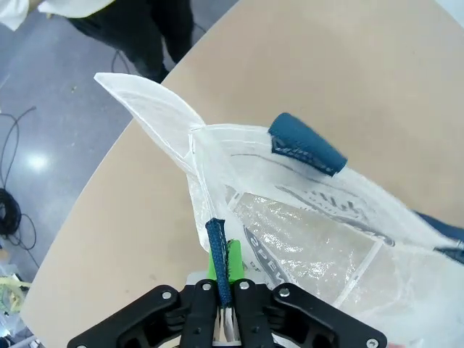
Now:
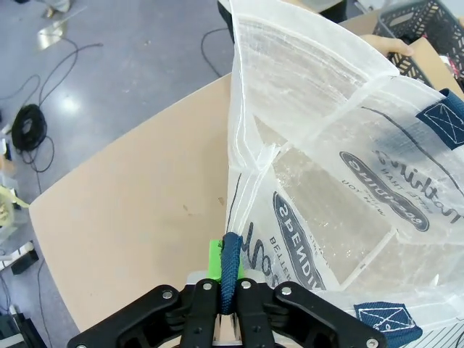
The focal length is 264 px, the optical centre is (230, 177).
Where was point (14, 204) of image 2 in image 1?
[21, 287]
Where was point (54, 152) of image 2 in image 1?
[34, 226]
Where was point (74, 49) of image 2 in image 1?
[13, 122]
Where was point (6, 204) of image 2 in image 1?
[15, 290]
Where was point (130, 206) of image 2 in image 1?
[85, 302]
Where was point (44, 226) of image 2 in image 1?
[37, 330]
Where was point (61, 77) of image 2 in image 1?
[12, 153]
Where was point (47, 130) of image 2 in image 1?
[20, 208]
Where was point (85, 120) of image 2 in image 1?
[48, 186]
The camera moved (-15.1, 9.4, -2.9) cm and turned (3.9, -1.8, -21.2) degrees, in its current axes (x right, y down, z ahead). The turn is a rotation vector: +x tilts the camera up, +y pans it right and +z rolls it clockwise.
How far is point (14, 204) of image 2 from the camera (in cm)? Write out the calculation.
Same point in image 1: (21, 287)
Lens distortion: too large to triangulate
Depth by eye: about 131.9 cm
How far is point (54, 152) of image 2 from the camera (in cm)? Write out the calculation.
Same point in image 1: (34, 226)
Lens distortion: too large to triangulate
Depth by eye: about 142.6 cm
